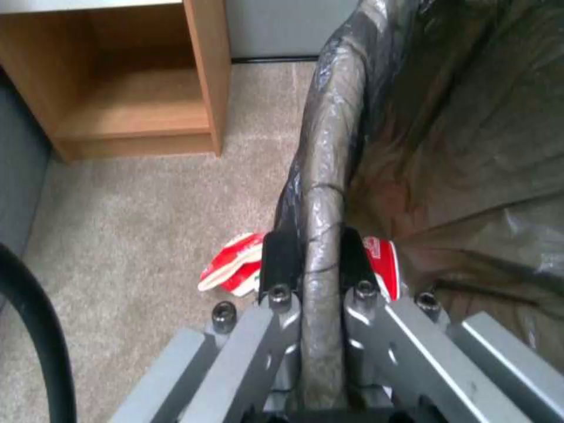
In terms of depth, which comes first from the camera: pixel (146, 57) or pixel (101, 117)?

pixel (101, 117)

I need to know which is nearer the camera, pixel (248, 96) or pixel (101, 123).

pixel (101, 123)

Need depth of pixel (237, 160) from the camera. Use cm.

71.1 centimetres

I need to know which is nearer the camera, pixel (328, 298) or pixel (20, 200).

pixel (328, 298)

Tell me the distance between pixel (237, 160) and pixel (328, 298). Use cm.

63.4 centimetres

